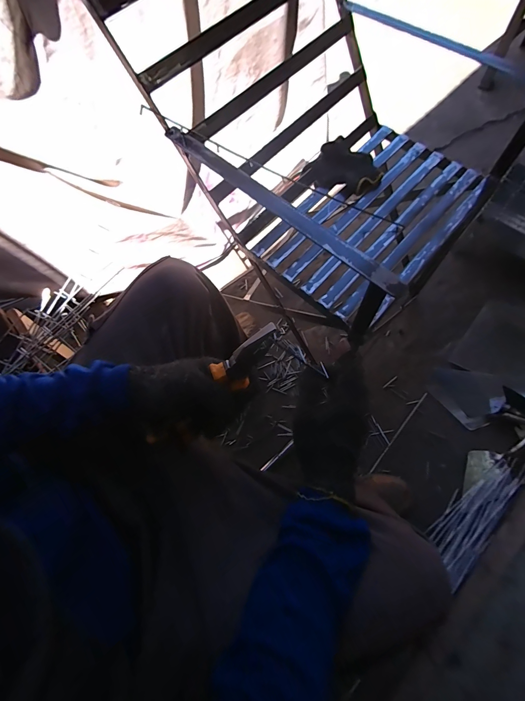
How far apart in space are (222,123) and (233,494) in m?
0.539

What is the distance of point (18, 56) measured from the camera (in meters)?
0.675

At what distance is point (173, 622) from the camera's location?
32.0cm

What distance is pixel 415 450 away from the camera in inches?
33.31

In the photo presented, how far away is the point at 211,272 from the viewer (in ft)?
3.487

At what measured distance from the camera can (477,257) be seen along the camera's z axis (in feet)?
3.349

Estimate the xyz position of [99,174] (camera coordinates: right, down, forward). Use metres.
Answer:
(-0.430, -0.464, 0.833)

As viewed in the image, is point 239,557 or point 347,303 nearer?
point 239,557

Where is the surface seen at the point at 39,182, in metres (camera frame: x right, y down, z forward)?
(-0.577, -0.433, 0.817)

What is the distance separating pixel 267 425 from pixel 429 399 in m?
0.456

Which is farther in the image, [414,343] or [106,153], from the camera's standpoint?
[414,343]

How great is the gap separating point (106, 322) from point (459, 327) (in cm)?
96.3

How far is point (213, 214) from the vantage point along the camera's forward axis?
0.981 m

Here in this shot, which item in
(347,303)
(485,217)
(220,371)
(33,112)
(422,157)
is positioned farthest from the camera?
(485,217)

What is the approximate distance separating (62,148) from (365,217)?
767 mm

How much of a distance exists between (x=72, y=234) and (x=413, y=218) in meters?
0.881

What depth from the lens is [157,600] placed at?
13.14 inches

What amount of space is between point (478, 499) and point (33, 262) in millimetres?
1346

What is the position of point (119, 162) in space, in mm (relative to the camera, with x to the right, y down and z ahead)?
(-375, -491, 827)

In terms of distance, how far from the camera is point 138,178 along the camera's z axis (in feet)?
2.803

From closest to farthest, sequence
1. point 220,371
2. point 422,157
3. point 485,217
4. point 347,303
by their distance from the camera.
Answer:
point 220,371, point 347,303, point 422,157, point 485,217

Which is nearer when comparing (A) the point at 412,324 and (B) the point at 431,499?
(B) the point at 431,499

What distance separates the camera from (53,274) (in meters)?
0.935
